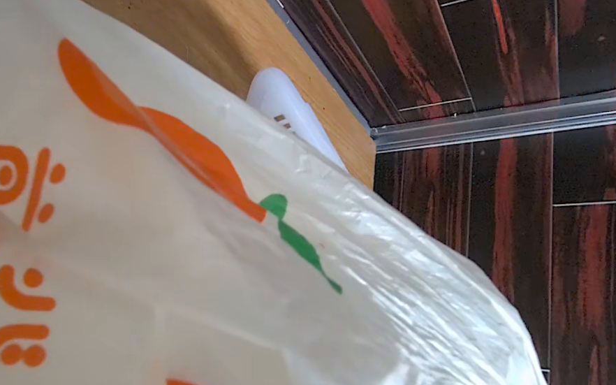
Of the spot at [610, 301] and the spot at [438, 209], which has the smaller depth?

spot at [610, 301]

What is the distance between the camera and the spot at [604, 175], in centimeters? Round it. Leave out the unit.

75

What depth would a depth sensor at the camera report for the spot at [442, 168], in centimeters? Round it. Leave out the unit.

85

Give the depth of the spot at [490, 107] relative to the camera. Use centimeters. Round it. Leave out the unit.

81

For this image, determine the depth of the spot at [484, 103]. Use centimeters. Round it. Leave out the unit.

80

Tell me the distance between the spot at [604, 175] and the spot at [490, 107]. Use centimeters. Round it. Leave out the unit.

18

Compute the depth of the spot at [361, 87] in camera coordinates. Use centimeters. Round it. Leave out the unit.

77

